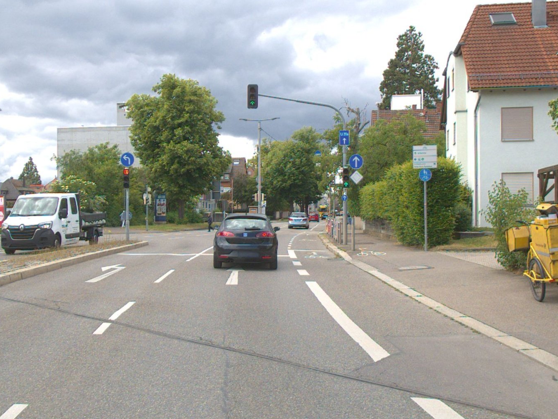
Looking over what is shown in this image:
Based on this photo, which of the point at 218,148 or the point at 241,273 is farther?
the point at 218,148

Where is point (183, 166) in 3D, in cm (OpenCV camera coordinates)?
(-964, -408, 6660)

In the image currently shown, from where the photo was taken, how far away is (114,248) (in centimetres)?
2403

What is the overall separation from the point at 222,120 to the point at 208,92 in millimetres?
3913

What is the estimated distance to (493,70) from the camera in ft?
98.8

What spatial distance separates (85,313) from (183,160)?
55.2m

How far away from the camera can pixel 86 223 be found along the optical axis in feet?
91.1

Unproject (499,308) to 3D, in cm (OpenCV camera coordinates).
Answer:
(344, 147, 1053)

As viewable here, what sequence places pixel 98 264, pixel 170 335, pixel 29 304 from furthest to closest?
1. pixel 98 264
2. pixel 29 304
3. pixel 170 335

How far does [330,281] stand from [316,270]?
2.87m

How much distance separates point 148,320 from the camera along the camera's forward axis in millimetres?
9211

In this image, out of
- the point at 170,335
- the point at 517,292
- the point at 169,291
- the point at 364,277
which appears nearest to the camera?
the point at 170,335

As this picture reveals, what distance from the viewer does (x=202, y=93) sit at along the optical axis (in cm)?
6597

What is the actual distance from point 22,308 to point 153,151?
58.9 metres

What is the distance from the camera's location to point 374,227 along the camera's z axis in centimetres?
3954

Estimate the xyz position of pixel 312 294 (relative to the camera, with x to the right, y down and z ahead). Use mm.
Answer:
(634, 1531, 12593)

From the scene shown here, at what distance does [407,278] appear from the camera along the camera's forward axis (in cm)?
1534

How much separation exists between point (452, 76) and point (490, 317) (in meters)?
27.1

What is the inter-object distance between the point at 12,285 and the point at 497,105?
897 inches

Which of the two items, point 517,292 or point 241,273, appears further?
point 241,273

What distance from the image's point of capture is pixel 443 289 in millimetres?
12952

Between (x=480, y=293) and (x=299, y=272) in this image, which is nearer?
(x=480, y=293)

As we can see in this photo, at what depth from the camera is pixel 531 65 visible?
30086 millimetres
